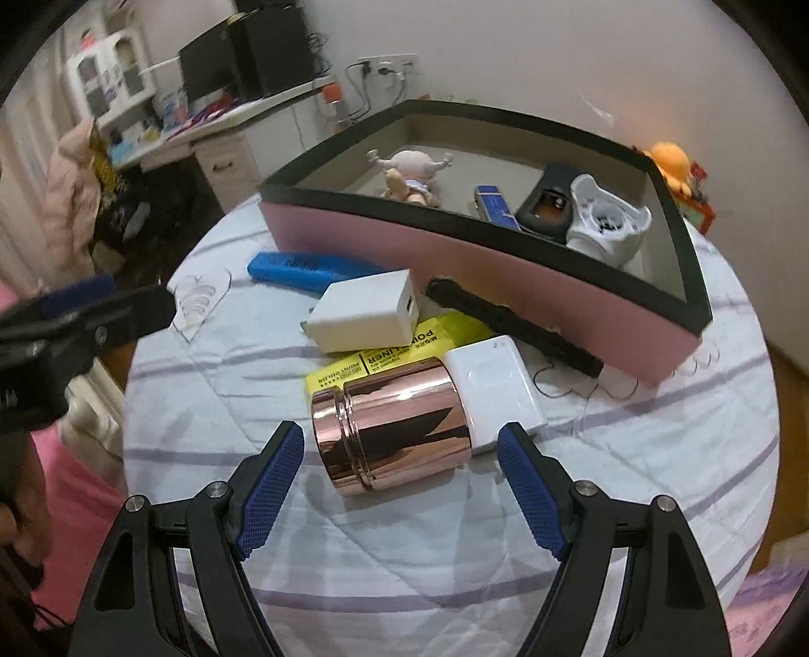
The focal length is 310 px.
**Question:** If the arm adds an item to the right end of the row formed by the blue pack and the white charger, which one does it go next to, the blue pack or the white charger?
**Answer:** the blue pack

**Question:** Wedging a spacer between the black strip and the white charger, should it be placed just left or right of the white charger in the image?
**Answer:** right

